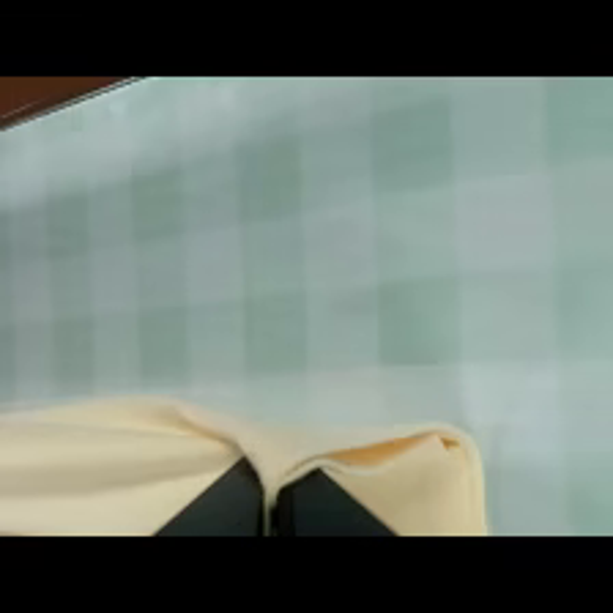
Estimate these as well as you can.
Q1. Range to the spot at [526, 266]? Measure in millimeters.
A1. 275 millimeters

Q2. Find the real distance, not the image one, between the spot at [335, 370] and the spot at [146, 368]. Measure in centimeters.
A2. 12.6 centimeters

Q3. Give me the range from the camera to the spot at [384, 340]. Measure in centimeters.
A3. 30.7 centimeters

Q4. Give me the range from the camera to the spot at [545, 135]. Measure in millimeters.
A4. 272 millimeters

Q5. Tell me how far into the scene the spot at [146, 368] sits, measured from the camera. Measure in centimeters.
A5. 38.4 centimeters

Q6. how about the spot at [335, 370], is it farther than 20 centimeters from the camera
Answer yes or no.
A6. yes

